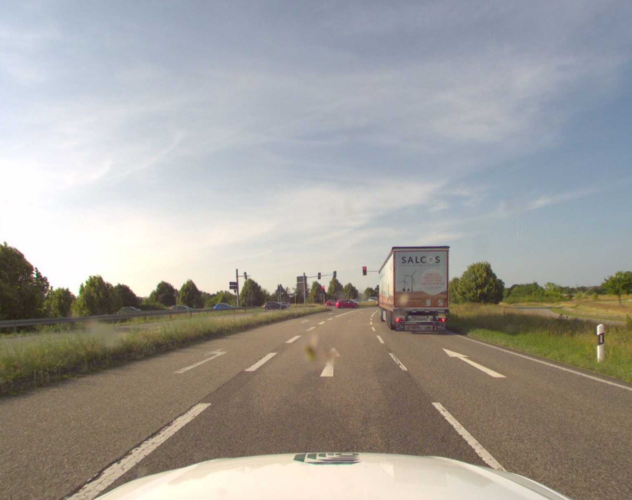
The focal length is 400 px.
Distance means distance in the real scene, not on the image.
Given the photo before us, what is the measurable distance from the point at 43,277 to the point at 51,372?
21.6 meters

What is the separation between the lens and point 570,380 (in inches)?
290

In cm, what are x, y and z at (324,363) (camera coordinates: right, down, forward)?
(22, 279, 963)

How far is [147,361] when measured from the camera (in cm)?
1028

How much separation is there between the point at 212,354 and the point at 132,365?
2421 mm

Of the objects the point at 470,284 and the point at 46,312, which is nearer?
the point at 46,312

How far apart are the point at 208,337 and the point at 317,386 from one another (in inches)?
422

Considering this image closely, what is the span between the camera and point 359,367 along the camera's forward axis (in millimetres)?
8806

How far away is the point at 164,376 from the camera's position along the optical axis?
8.10m

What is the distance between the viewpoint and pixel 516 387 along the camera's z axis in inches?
264

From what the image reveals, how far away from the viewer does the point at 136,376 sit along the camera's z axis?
26.7 feet

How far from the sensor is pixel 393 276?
17988 millimetres

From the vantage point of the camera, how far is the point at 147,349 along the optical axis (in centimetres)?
1145

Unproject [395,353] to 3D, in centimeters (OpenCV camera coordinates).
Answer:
(232, 300, 1133)

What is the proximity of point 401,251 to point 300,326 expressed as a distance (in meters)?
9.03

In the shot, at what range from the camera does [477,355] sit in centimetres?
1088

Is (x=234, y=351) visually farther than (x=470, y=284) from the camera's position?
No

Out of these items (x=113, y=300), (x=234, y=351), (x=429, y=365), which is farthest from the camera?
(x=113, y=300)

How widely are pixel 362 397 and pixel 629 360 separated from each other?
23.6ft

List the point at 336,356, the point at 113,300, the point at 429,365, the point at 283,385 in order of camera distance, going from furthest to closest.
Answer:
the point at 113,300 → the point at 336,356 → the point at 429,365 → the point at 283,385

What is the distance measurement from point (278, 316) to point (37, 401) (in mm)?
25555

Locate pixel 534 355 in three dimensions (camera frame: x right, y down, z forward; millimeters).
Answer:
(6185, 2946, 10893)

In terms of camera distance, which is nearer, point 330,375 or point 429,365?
point 330,375
